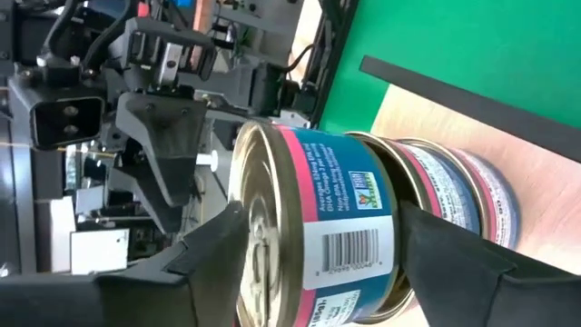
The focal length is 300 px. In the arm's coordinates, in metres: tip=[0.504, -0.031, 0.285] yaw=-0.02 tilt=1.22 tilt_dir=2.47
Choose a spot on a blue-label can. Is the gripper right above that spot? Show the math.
Blue-label can: at (463, 194)
Going straight down, the gripper lands at: (320, 217)
Offset right in the picture ≈ 0.018 m
Offset up in the picture ≈ 0.009 m
Picture right, in the arm's axes = (cos(yaw), sin(yaw)) = (cos(-0.02), sin(-0.02)) = (1.000, -0.020)
Picture up, in the arm's axes = (-sin(yaw), cos(yaw)) = (0.020, 1.000)
Move = offset right · picture right + offset up · picture up = 0.018 · (1.000, -0.020) + 0.009 · (0.020, 1.000) = (0.018, 0.009) m
Goal = tip + move = (0.504, -0.031) + (0.018, 0.009) = (0.522, -0.022) m
Length of the move = √(0.018² + 0.009²) = 0.02012 m
Lined up (within 0.02 m)? 0.02012 ≥ 0.02, so no
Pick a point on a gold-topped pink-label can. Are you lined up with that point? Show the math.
Gold-topped pink-label can: at (318, 218)
Going straight down, the gripper lands at: (320, 217)
Offset right in the picture ≈ 0.017 m
Offset up in the picture ≈ -0.002 m
Picture right, in the arm's axes = (cos(yaw), sin(yaw)) = (cos(-0.02), sin(-0.02)) = (1.000, -0.020)
Picture up, in the arm's axes = (-sin(yaw), cos(yaw)) = (0.020, 1.000)
Move = offset right · picture right + offset up · picture up = 0.017 · (1.000, -0.020) + (-0.002) · (0.020, 1.000) = (0.017, -0.002) m
Goal = tip + move = (0.504, -0.031) + (0.017, -0.002) = (0.521, -0.033) m
Length of the move = √(0.017² + (-0.002)²) = 0.017 m
Lined up (within 0.02 m)? 0.017 < 0.02, so yes
